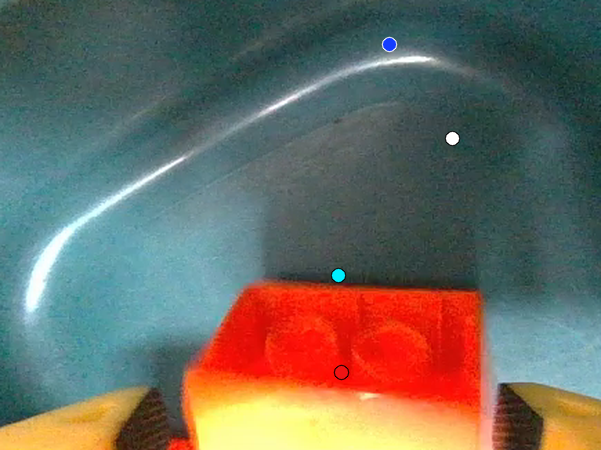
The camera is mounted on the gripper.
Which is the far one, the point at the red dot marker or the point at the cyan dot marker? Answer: point at the cyan dot marker
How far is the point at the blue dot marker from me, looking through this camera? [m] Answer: 0.101
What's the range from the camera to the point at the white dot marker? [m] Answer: 0.105
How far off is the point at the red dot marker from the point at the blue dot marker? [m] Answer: 0.061
